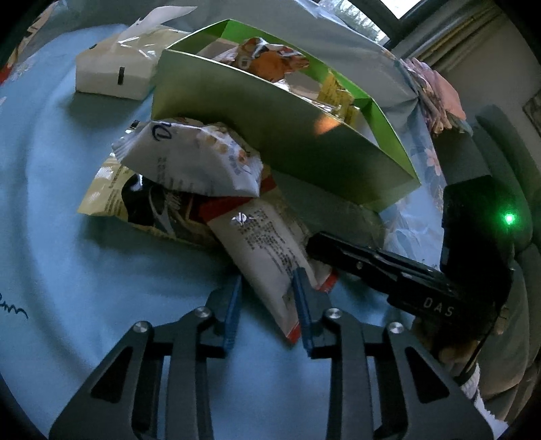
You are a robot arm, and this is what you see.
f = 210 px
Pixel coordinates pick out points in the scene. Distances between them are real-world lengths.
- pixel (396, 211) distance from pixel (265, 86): 25 cm.
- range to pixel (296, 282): 10 cm.
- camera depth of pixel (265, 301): 11 cm.
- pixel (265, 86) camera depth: 11 cm.
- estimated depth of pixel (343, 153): 16 cm.
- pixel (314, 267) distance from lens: 14 cm.
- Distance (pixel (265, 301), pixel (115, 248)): 9 cm.
